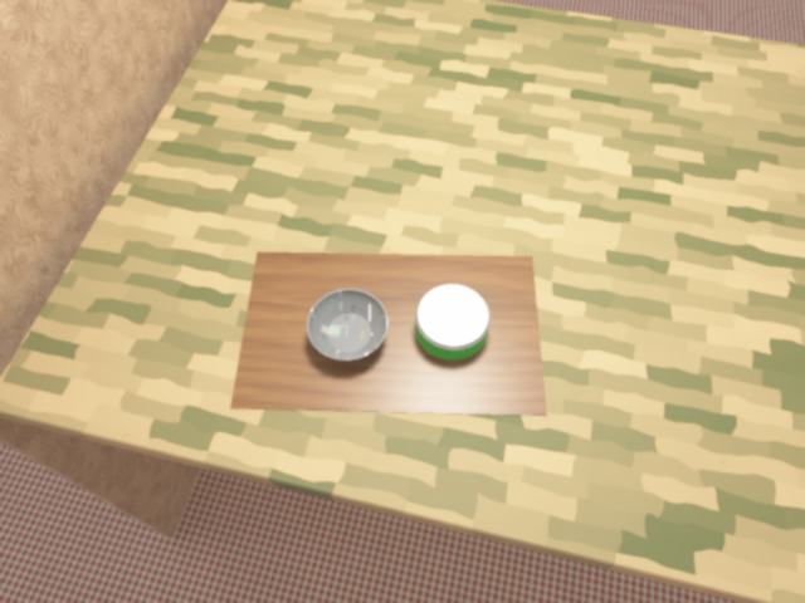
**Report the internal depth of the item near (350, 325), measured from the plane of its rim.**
0.9 inches

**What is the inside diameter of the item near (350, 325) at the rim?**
3.4 inches

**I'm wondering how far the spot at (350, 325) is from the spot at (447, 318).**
4.5 inches

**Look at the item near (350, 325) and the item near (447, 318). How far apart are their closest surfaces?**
1.2 inches

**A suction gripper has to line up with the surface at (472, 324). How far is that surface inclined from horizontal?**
0 degrees

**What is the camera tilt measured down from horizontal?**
60 degrees

